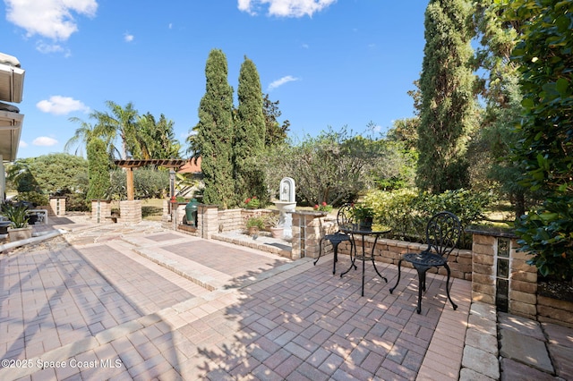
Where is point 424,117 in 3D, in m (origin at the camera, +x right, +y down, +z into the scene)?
(3.80, -2.01, 6.57)

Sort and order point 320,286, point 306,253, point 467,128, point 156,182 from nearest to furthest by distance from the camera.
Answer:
1. point 320,286
2. point 306,253
3. point 467,128
4. point 156,182

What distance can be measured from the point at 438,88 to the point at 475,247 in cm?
510

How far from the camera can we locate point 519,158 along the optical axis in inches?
75.0

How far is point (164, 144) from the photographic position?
25.0m

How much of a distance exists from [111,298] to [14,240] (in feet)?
19.9

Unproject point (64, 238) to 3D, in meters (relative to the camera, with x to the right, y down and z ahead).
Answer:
(-7.05, 1.52, 7.60)

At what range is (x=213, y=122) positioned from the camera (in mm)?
11039

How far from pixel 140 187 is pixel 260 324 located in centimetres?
1930

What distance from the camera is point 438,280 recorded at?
3.83 meters

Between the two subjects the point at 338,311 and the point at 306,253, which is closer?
the point at 338,311

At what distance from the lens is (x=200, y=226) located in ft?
25.2

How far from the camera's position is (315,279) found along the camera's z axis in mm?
3934

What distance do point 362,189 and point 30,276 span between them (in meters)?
12.3

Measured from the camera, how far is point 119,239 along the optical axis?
298 inches

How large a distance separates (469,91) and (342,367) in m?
7.00

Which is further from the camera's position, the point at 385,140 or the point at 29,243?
the point at 385,140

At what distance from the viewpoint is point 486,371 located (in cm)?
185

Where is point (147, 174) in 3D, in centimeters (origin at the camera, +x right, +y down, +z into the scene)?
(-1076, -121, 1847)

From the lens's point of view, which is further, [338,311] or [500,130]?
[500,130]

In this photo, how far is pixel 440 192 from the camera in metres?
6.28

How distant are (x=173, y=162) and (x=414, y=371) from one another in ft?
37.3

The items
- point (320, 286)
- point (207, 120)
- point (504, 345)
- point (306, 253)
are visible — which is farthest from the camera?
point (207, 120)
